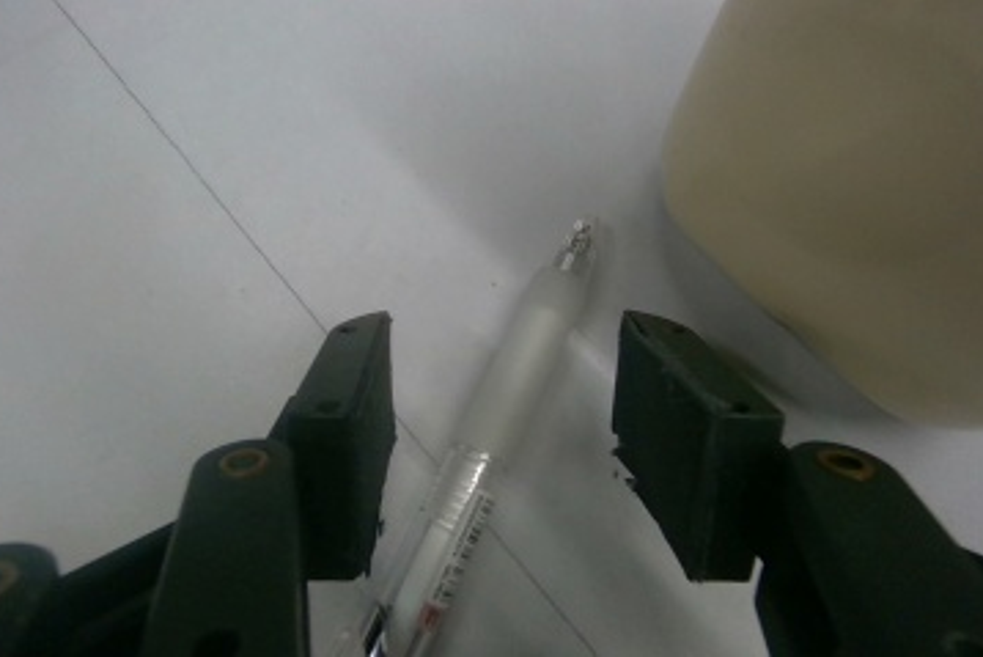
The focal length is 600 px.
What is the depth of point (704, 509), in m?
0.072
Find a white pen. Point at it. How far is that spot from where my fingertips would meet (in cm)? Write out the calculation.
Where the fingertips would meet: pixel (499, 361), depth: about 11.2 cm
White pen: pixel (503, 402), depth: about 11.8 cm
Forward = object depth - fingertip depth = 11.8 - 11.2 = 0.6 cm
Right of the fingertips: about 0.1 cm
Down from the fingertips: about 0.9 cm
Straight-line distance = sqrt(forward^2 + right^2 + down^2) = sqrt(0.6^2 + 0.1^2 + 0.9^2) = 1.1 cm
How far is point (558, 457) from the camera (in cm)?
11.4
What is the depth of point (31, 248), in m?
0.132
